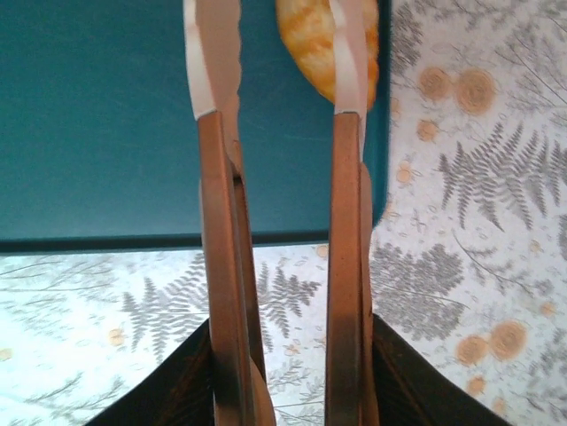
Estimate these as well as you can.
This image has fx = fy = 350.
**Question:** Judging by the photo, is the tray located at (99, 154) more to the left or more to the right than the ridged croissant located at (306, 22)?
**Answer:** left

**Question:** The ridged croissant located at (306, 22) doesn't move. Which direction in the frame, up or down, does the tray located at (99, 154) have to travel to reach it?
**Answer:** up

